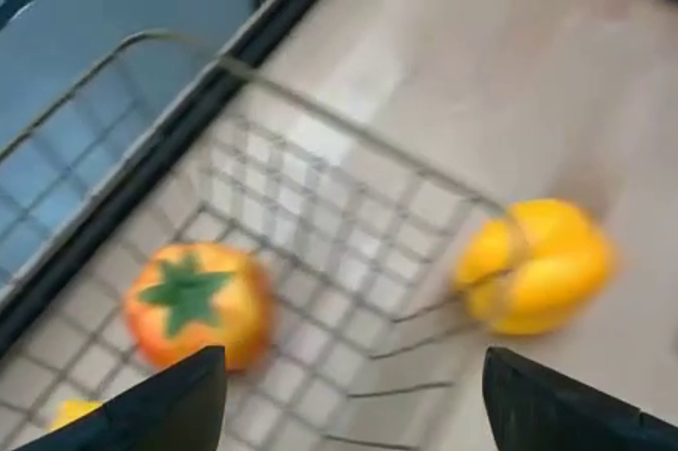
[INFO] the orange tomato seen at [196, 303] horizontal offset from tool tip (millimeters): 72 left
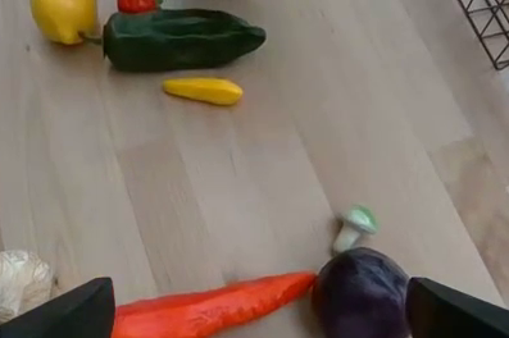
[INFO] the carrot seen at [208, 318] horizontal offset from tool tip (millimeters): 23 left
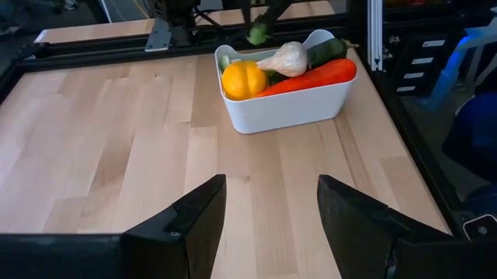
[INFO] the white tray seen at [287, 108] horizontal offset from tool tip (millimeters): 41 right
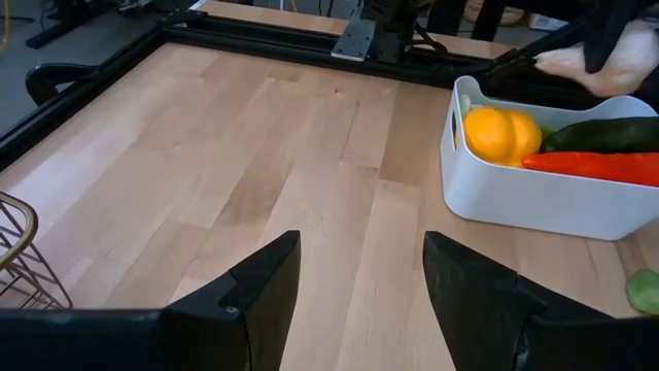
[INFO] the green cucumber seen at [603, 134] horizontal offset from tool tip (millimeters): 224 right
